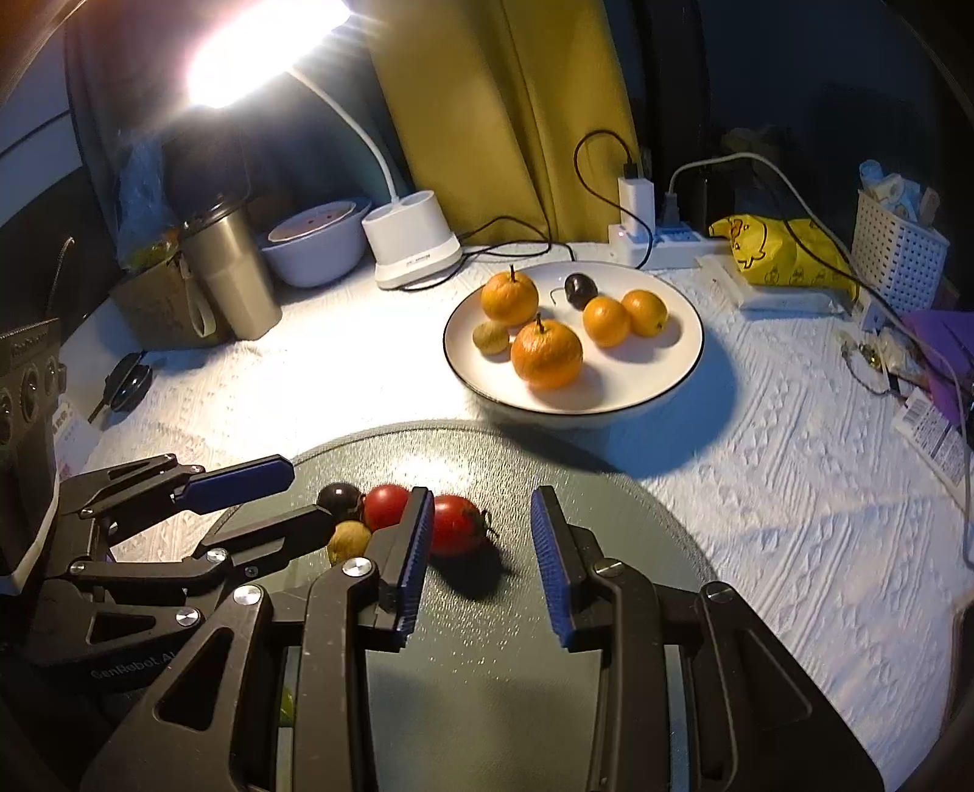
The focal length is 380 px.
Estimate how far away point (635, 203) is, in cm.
30.9
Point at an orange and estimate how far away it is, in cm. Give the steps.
Position in the image: (546, 353)
Endpoints: (514, 341), (580, 369)
Size in the image = √((580 − 514)² + (369 − 341)²) = 72 px
Real size ≈ 4.2 cm
Distance from the camera = focal length × real size ÷ size in the image = 380 × 4.2 ÷ 72 = 22.2 cm
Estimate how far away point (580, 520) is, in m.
0.17
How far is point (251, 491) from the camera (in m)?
0.15
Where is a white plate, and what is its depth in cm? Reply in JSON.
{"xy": [630, 378], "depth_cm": 22.6}
